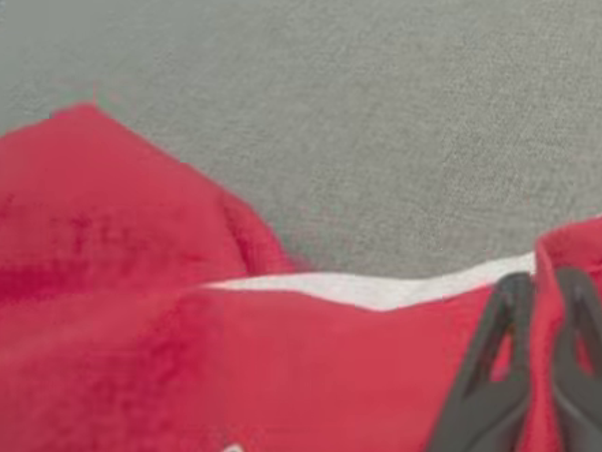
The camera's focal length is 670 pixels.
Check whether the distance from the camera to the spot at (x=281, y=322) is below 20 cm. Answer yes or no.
yes
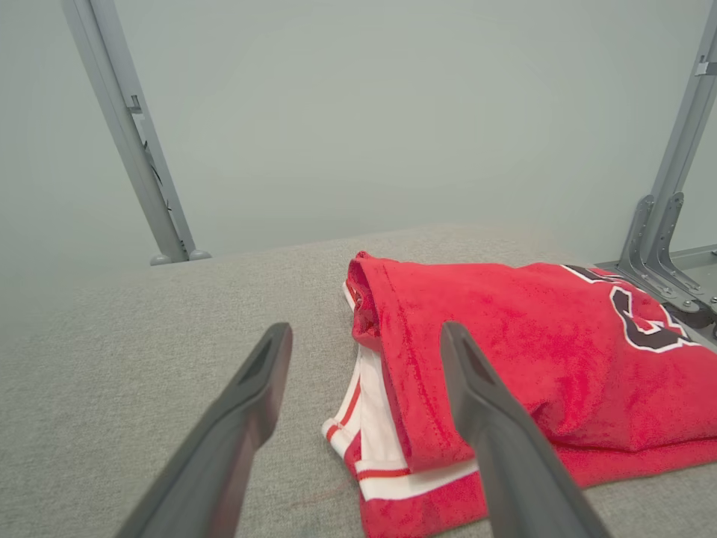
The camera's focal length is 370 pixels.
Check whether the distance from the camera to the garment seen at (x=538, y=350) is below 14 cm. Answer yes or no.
no
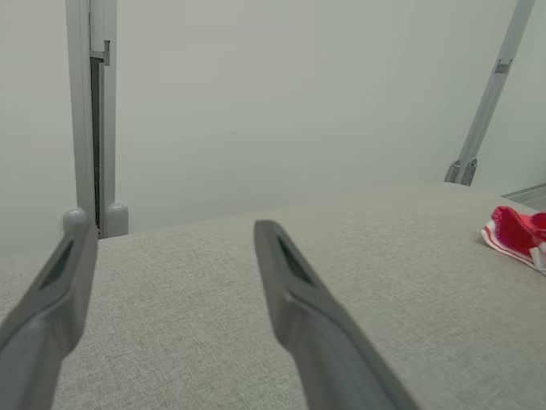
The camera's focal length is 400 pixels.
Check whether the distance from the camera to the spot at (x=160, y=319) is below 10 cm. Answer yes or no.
no
